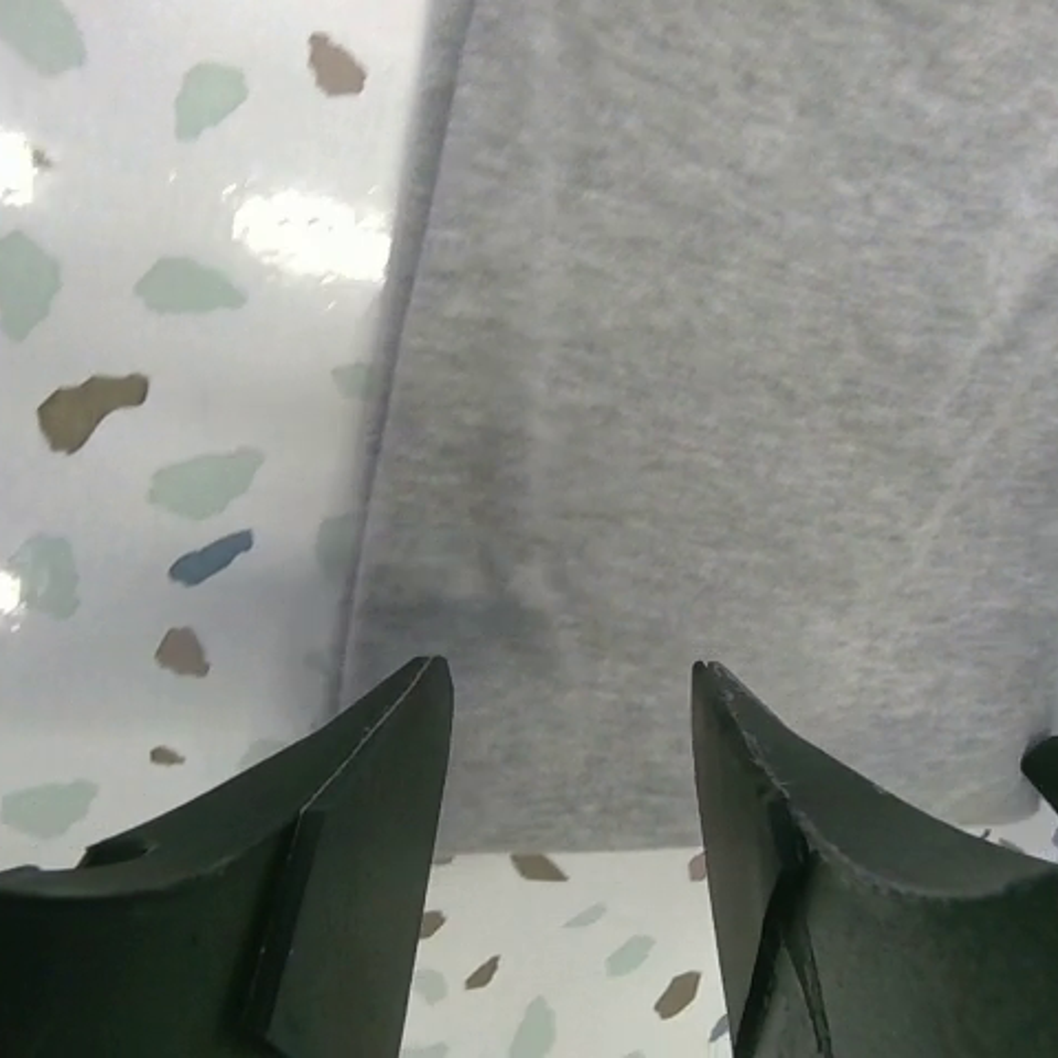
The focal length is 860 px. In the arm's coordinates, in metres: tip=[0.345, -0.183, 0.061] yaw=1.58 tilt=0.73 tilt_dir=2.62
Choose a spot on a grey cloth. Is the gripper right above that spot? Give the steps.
Grey cloth: at (761, 351)
Spot straight below the gripper: (488, 603)
Error right in the picture ≈ 0.069 m
Error up in the picture ≈ 0.054 m
Picture right, in the arm's axes = (cos(yaw), sin(yaw)) = (cos(1.58), sin(1.58)) = (-0.009, 1.000)
Picture up, in the arm's axes = (-sin(yaw), cos(yaw)) = (-1.000, -0.009)
Move = error right × picture right + error up × picture up = 0.069 × (-0.009, 1.000) + 0.054 × (-1.000, -0.009) = (-0.055, 0.069) m
Goal = tip + move = (0.345, -0.183) + (-0.055, 0.069) = (0.290, -0.114) m
Length of the move = √((-0.055)² + 0.069²) = 0.088 m
Lined up (within 0.02 m)? 0.088 ≥ 0.02, so no
